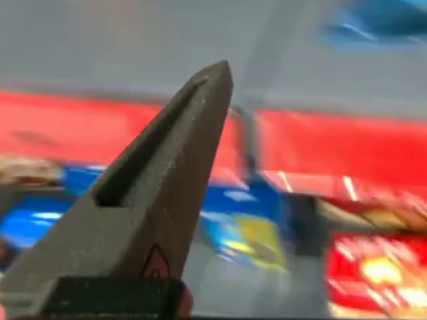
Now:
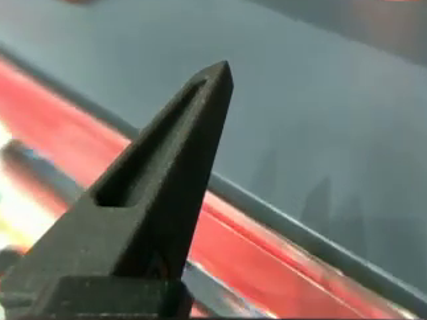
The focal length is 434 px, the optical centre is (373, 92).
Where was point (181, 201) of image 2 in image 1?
on the gripper
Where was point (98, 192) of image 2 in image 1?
on the gripper
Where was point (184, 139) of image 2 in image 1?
on the gripper
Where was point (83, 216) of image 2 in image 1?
on the gripper
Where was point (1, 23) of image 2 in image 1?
out of view
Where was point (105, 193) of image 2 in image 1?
on the gripper
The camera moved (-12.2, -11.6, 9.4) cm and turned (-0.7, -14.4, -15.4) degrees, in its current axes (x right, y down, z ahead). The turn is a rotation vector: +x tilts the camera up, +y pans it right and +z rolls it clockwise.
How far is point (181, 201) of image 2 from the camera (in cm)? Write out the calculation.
Match in image 1: it moves with the camera, so can't triangulate
Estimated depth ≈ 8.9 cm
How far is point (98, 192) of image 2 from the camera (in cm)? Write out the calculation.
Match in image 1: it moves with the camera, so can't triangulate
Estimated depth ≈ 7.7 cm
